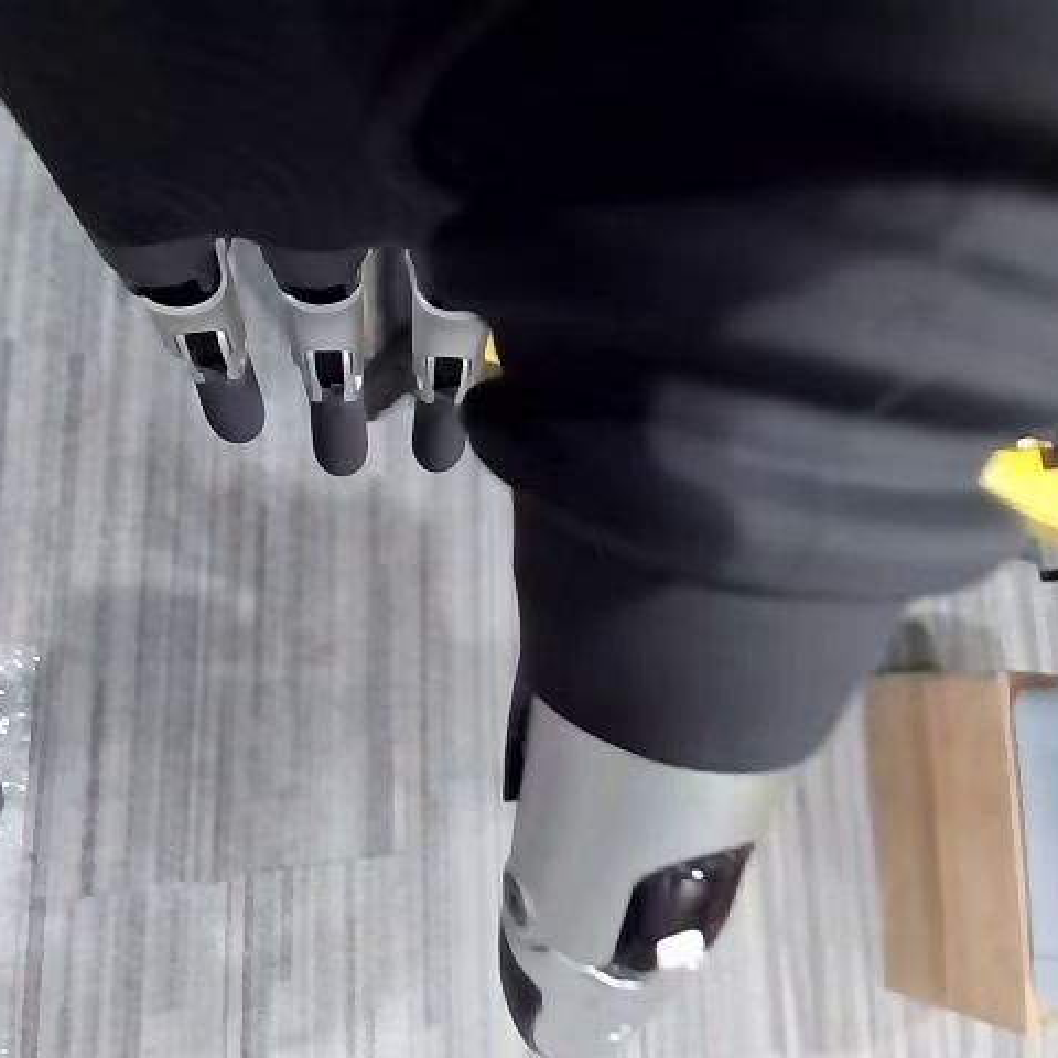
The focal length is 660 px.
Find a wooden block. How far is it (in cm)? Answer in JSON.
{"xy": [948, 838], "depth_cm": 105.9}
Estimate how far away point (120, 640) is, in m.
0.57
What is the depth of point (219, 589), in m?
0.61
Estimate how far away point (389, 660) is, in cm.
69.8
